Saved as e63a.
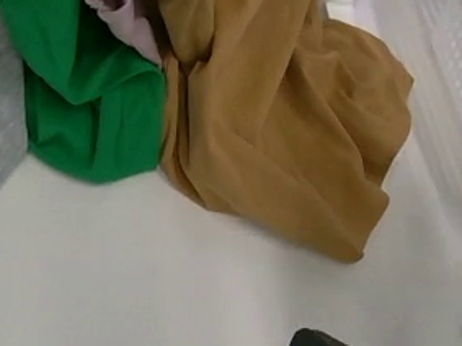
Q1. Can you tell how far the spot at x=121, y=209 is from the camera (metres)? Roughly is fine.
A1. 0.45

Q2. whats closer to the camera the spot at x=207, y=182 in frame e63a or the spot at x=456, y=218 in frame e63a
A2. spot at x=207, y=182 in frame e63a

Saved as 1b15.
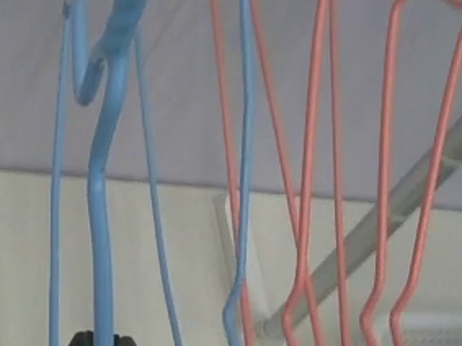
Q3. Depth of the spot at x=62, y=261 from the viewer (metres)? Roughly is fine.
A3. 0.63

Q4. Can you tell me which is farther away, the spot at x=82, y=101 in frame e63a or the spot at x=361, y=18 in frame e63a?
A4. spot at x=361, y=18 in frame e63a

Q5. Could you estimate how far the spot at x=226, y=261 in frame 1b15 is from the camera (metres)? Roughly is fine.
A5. 0.72

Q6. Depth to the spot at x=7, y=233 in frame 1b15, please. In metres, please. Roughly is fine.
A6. 0.63

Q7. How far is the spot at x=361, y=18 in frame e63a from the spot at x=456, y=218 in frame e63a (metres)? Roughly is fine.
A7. 0.21

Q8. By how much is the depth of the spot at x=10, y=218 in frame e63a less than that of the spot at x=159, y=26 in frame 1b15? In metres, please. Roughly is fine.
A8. 0.15

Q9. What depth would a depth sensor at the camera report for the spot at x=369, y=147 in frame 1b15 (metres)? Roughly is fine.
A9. 0.77

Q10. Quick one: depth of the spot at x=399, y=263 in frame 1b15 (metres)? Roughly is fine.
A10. 0.82

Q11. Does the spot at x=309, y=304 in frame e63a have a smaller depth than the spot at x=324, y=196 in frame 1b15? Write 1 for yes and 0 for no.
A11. 1

